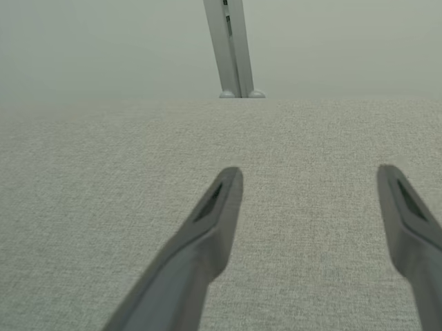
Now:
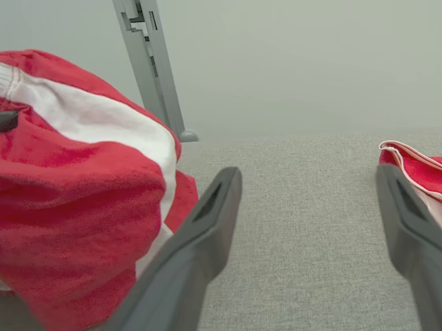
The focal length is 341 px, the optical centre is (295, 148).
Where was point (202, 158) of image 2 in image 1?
[283, 113]
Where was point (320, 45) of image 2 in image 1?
[402, 5]
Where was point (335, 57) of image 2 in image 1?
[418, 19]
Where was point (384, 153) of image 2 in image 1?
out of view
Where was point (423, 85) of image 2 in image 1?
out of view
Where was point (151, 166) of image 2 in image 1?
moved
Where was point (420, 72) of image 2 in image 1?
out of view
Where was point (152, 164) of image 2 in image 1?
moved
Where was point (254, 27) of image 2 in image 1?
out of view
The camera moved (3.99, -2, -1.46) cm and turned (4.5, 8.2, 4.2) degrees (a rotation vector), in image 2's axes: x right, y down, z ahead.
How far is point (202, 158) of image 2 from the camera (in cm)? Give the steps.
Match in image 1: (283, 113)
Lens distortion: small
With the camera's turn undone = (283, 113) rotated by (-4.5, -8.2, -4.2) degrees = (232, 142)
Parallax in x = 232 - 202 = 30 px
Pixels from centre = 232 - 295 = -63 px
Depth = (focal length * move right - pixels from centre * move ahead) / parallax = (341 * 3.99 - (-63) * (-1.46)) / 30 = (1360.59 - 91.98) / 30 = 1268.61 / 30 = 42.3 cm
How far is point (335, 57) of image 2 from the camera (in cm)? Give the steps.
Match in image 1: (418, 19)
Lens distortion: small
With the camera's turn undone = (418, 19) rotated by (-4.5, -8.2, -4.2) degrees = (355, 47)
Parallax in x = 355 - 335 = 20 px
Pixels from centre = 355 - 295 = 60 px
Depth = (focal length * move right - pixels from centre * move ahead) / parallax = (341 * 3.99 - 60 * (-1.46)) / 20 = (1360.59 - (-87.6)) / 20 = 1448.19 / 20 = 72.4 cm
